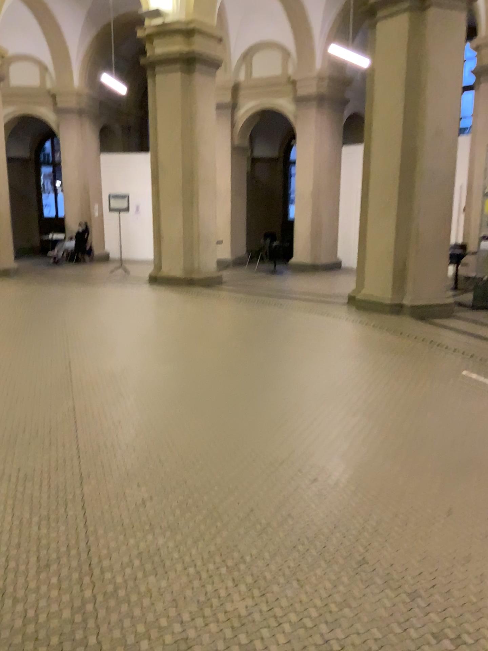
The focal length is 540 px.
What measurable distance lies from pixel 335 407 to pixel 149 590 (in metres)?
2.19

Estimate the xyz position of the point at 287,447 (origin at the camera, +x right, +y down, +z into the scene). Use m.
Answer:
(0.26, 0.77, 3.23)

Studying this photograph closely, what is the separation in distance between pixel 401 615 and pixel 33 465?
6.72ft

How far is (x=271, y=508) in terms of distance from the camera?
2.56m

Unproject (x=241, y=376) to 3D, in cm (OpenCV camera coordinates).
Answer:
(-1, 49, 457)

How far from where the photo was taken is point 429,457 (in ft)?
10.2

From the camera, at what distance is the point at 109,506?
8.42 ft

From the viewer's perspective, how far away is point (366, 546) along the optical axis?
2273 mm

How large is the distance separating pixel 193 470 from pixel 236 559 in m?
0.81

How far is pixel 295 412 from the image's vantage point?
3.80 meters

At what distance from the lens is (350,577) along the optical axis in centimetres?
208

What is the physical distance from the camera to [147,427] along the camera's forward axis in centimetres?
350

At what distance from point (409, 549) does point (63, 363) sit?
3502mm

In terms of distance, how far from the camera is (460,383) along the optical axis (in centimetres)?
443

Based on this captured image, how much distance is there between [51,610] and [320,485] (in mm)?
1398

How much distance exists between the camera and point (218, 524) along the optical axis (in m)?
2.42

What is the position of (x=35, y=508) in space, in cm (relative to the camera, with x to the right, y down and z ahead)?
(-98, 90, 255)
